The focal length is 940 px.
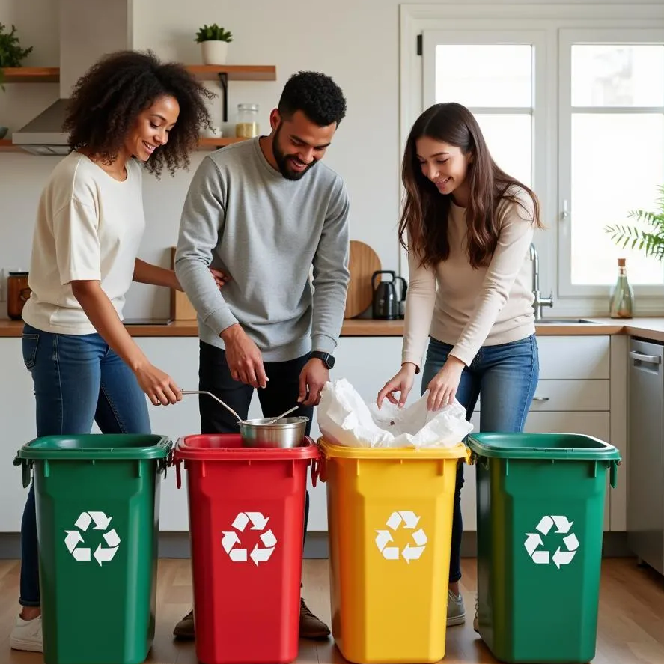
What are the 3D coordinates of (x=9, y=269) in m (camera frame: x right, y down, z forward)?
(-1.32, -0.25, 3.80)

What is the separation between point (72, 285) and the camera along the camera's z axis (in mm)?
2142

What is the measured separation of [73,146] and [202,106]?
340mm

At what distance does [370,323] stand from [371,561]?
1.43m

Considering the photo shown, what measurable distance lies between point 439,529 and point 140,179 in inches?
45.7

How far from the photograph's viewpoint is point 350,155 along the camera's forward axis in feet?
12.6

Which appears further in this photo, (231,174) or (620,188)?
(620,188)

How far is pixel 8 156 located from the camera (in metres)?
3.78

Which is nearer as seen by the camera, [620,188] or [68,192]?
[68,192]

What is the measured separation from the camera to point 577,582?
2.21m

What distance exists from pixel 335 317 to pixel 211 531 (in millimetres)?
637

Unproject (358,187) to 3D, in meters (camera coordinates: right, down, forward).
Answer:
(0.11, -0.59, 3.84)

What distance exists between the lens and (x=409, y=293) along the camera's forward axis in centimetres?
253

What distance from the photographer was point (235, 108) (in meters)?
3.81

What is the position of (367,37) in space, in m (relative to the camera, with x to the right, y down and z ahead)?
(0.15, -1.20, 3.81)

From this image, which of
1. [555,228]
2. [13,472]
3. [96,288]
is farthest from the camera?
[555,228]

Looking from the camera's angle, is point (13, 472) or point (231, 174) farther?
point (13, 472)

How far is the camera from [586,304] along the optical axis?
12.9ft

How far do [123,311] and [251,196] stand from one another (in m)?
1.68

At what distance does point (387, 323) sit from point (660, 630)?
1405 mm

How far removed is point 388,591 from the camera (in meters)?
2.20

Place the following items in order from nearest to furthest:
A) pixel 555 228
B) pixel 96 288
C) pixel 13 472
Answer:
1. pixel 96 288
2. pixel 13 472
3. pixel 555 228

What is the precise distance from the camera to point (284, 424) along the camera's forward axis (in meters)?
2.17
